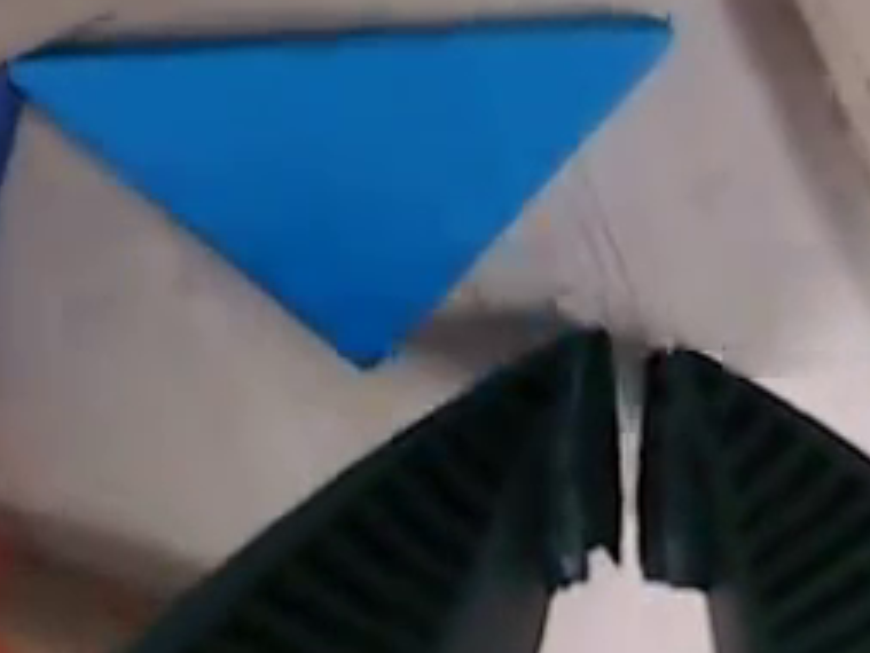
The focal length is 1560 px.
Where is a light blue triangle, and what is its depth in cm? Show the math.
Position in the image: (345, 152)
Edge pixels: (340, 29), (360, 366)
Span in pixels = √((360 - 340)² + (366 - 29)²) = 338 px
Actual span ≈ 2.8 cm
Distance from the camera = focal length · actual span / span in pixels = 1560 · 2.8 / 338 = 12.9 cm
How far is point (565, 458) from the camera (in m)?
0.12
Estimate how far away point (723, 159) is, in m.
0.13
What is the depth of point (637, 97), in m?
0.13
